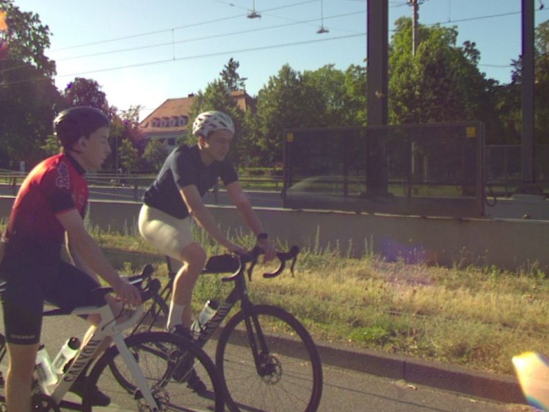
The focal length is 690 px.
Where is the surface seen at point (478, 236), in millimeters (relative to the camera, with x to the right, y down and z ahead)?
(2589, 366, 9384)

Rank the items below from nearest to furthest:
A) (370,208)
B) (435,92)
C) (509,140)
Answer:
1. (370,208)
2. (435,92)
3. (509,140)

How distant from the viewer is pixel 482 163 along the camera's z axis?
9287 mm

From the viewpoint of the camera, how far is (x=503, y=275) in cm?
901

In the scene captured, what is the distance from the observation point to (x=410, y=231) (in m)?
9.90

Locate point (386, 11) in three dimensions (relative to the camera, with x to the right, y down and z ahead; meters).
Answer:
(1.60, -2.76, 10.14)

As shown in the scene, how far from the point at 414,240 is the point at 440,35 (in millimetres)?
67992

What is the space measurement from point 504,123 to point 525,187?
59920 mm

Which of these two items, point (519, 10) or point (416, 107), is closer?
point (519, 10)

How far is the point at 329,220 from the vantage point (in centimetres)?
1965

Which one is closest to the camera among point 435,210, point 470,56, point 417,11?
point 435,210

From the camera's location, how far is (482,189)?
926 cm

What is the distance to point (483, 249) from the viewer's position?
30.7 feet

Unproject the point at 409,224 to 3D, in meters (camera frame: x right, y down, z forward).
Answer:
(1.83, 0.23, 9.89)

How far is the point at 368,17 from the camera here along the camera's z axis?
10138 mm

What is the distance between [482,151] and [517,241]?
1.16m

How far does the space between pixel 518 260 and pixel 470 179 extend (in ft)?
3.76

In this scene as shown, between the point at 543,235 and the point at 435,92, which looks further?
the point at 435,92

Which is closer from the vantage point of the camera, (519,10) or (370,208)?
(519,10)

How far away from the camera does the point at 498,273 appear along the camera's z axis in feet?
30.4

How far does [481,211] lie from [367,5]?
3303mm

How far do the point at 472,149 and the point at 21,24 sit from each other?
71.0m

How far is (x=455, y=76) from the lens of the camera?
115 ft
